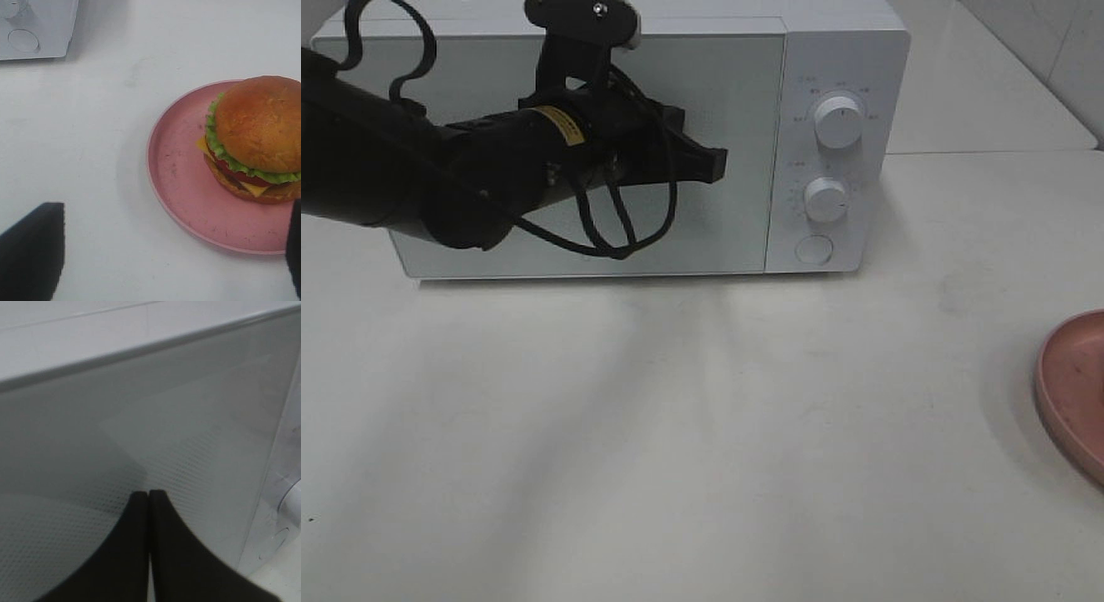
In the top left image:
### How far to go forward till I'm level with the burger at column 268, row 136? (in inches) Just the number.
7.8

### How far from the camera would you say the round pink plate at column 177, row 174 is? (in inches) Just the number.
16.1

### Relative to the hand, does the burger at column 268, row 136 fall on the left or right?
right

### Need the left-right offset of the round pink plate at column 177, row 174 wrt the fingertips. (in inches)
right: 0.3

